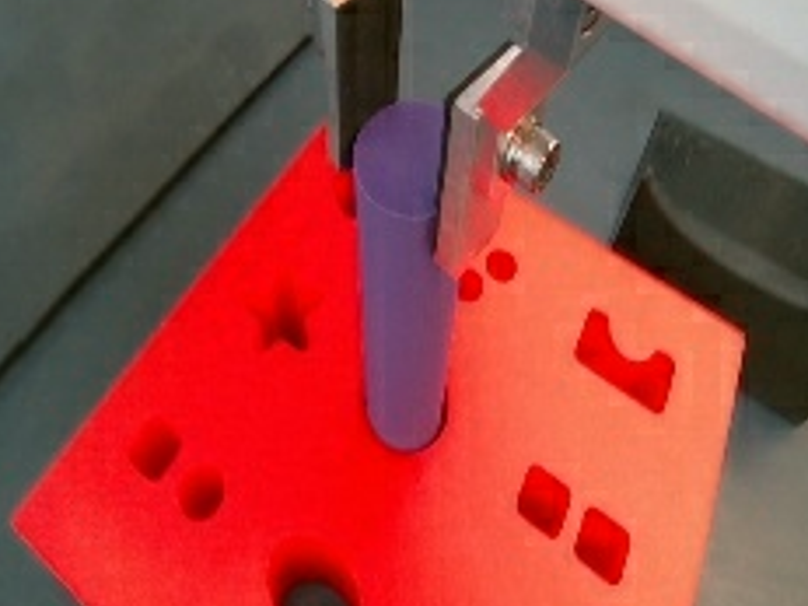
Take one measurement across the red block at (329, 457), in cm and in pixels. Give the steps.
True size ≈ 24.0 cm
Edge pixels: (112, 385), (699, 582)
Size in the image = √((699 − 112)² + (582 − 385)²) = 619 px
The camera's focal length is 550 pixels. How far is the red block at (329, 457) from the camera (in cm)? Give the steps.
Distance from the camera = focal length × true size / size in the image = 550 × 24.0 / 619 = 21.3 cm
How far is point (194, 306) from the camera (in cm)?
25.0
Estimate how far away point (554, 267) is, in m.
0.266
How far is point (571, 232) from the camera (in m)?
0.277
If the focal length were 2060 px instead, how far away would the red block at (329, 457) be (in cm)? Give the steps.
Distance from the camera = focal length × true size / size in the image = 2060 × 24.0 / 619 = 79.9 cm
